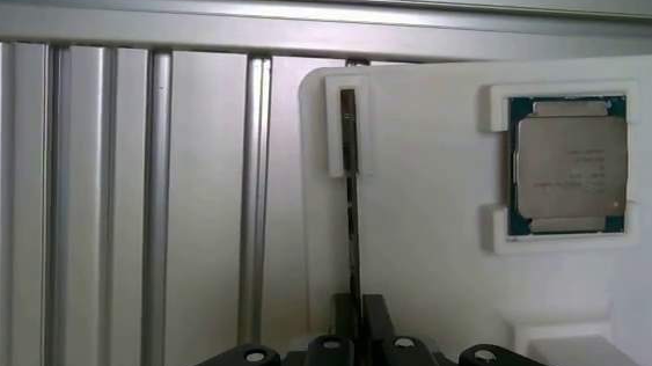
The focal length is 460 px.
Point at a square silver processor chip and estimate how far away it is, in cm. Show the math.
Pixel: (570, 158)
Opposite edges: (515, 167), (627, 167)
Size in the image = 627 - 515 = 112 px
Real size ≈ 4.1 cm
Distance from the camera = focal length · real size / size in the image = 460 · 4.1 / 112 = 16.8 cm
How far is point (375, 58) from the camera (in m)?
0.183
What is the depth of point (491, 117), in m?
0.168
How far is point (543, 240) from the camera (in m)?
0.171
